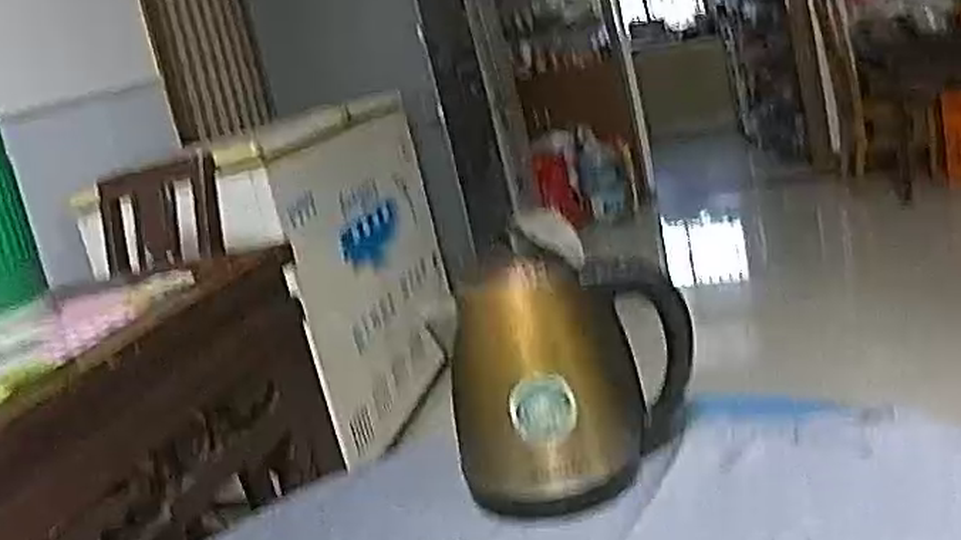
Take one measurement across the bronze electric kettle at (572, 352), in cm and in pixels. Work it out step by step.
Real span ≈ 20.2 cm
Edge pixels: (572, 267), (572, 510)
Span in pixels = 510 - 267 = 243 px
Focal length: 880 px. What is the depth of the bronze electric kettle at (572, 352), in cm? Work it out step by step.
Depth = focal length * real span / span in pixels = 880 * 20.2 / 243 = 73.2 cm
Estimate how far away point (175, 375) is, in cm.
89.8
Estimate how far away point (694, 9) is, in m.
4.53
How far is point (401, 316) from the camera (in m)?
2.58
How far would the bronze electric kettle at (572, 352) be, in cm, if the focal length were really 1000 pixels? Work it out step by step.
Depth = focal length * real span / span in pixels = 1000 * 20.2 / 243 = 83.1 cm
